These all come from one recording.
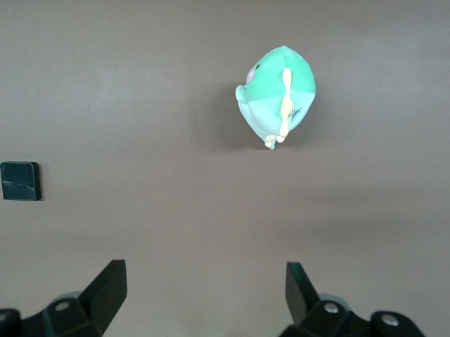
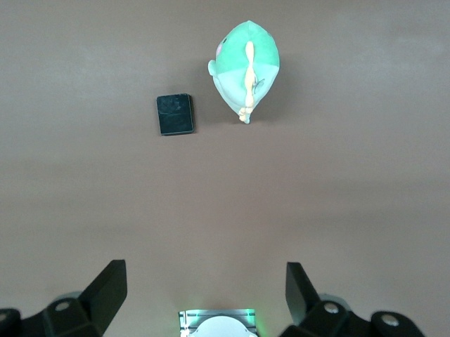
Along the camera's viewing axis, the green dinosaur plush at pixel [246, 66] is 0.402 meters out.
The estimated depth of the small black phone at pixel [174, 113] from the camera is 0.588 meters.
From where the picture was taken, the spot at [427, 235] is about 0.646 meters away.
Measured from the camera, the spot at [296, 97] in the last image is 0.587 meters away.
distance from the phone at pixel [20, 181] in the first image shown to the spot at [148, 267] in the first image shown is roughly 0.333 meters
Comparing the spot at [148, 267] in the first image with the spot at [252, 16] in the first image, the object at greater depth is the spot at [148, 267] in the first image.
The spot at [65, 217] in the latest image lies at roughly 0.655 meters from the camera.
